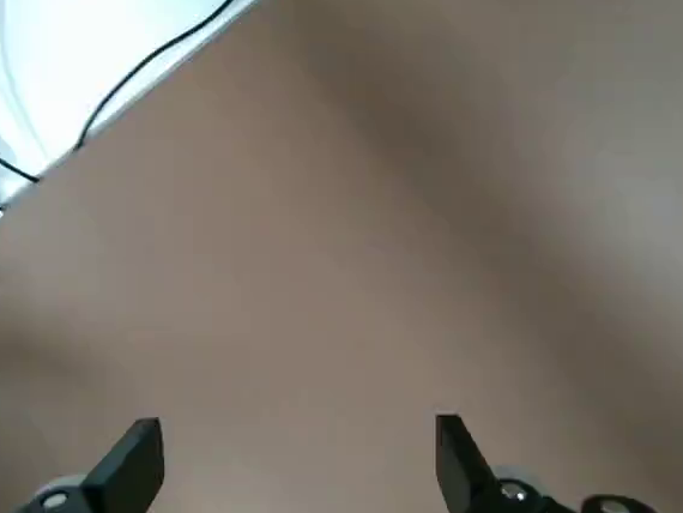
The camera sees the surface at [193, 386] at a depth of 40cm.
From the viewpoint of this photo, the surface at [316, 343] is 40cm away.
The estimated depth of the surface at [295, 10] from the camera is 43cm.
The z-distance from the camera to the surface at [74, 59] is 43cm.
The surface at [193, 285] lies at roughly 41cm from the camera.
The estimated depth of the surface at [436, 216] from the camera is 41cm.
